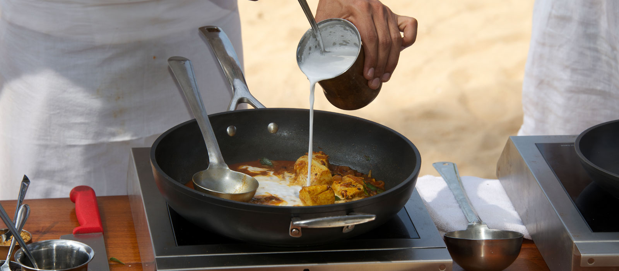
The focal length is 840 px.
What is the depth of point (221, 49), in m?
1.086
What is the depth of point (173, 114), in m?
1.259
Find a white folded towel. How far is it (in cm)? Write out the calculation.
Pixel: (477, 196)
Opposite edges: (418, 191), (519, 216)
Apparent size = sqrt((519 - 418)**2 + (216 - 191)**2) = 104 px
Actual size ~ 12.9 cm
Distance from the camera = focal length * actual size / apparent size = 840 * 12.9 / 104 = 104.2 cm
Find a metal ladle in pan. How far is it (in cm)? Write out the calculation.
Pixel: (217, 165)
Opposite edges: (175, 56), (233, 200)
Apparent size = sqrt((233 - 175)**2 + (200 - 56)**2) = 155 px
Actual size ~ 17.1 cm
Distance from the camera = focal length * actual size / apparent size = 840 * 17.1 / 155 = 92.7 cm
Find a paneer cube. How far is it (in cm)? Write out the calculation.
Pixel: (315, 170)
Opposite edges: (294, 174), (328, 167)
Apparent size = sqrt((328 - 294)**2 + (174 - 167)**2) = 35 px
Actual size ~ 3.8 cm
Distance from the camera = focal length * actual size / apparent size = 840 * 3.8 / 35 = 91.2 cm
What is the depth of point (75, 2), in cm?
114.7
